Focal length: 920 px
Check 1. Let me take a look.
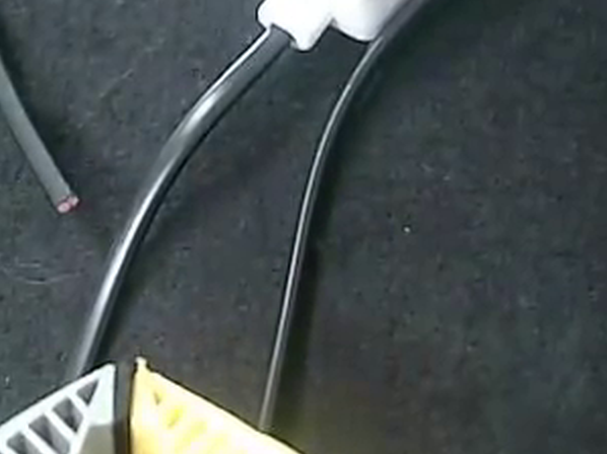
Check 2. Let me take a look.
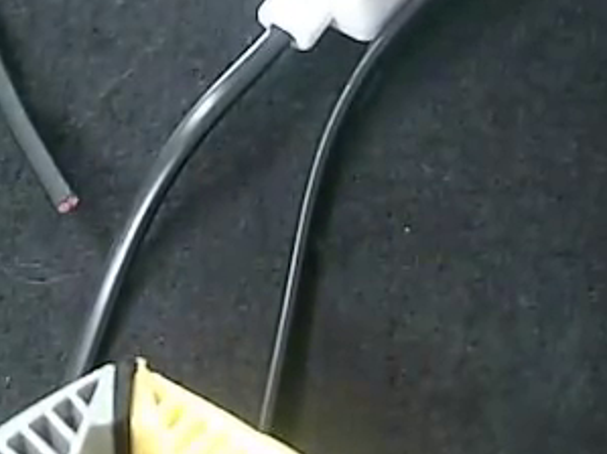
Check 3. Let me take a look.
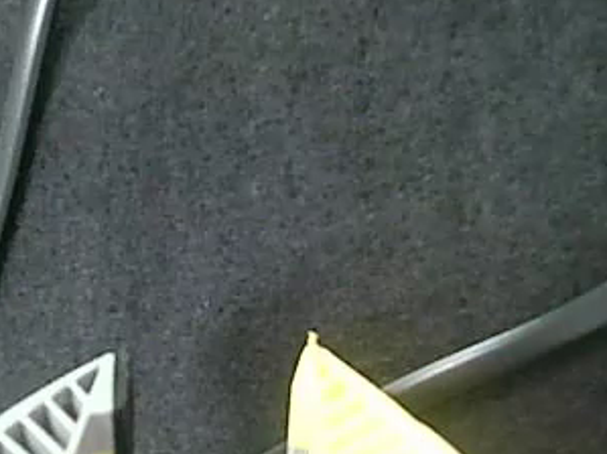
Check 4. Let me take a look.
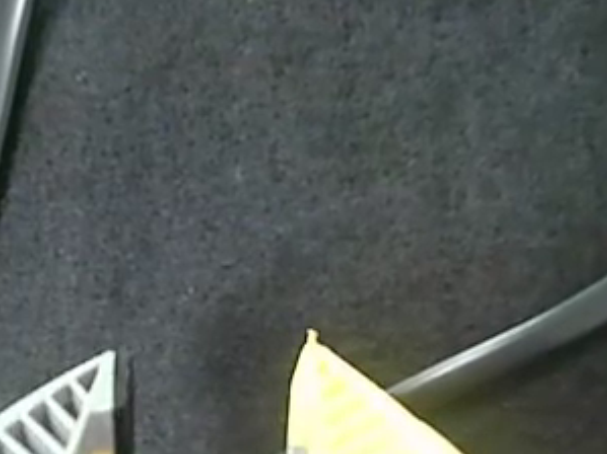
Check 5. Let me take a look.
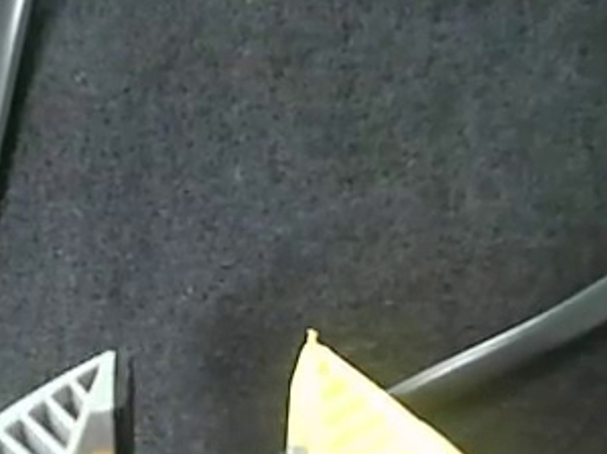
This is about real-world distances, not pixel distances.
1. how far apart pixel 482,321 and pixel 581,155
The real-world distance between pixel 482,321 and pixel 581,155 is approximately 2.5 centimetres.
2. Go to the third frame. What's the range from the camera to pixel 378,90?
The distance from the camera to pixel 378,90 is 13.4 centimetres.
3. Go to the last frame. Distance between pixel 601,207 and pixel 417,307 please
Pixel 417,307 lies at a distance from pixel 601,207 of about 2.7 centimetres.
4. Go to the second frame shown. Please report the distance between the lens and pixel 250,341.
Seen from the camera, pixel 250,341 lies at a depth of 15.9 centimetres.
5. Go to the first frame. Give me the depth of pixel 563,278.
The distance from the camera to pixel 563,278 is 15.3 centimetres.
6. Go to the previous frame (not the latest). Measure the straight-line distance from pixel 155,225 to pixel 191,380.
The distance from pixel 155,225 to pixel 191,380 is 2.4 centimetres.
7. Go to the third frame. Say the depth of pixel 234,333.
From where the picture was taken, pixel 234,333 is about 13.6 centimetres away.
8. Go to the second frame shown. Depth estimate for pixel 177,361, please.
Pixel 177,361 appears at a camera distance of 16.0 centimetres.
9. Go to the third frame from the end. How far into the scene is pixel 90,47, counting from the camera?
Measured from the camera, pixel 90,47 is 14.2 centimetres away.
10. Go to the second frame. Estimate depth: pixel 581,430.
The distance from the camera to pixel 581,430 is 14.6 centimetres.
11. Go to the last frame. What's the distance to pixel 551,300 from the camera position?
The range from the camera to pixel 551,300 is 12.7 centimetres.
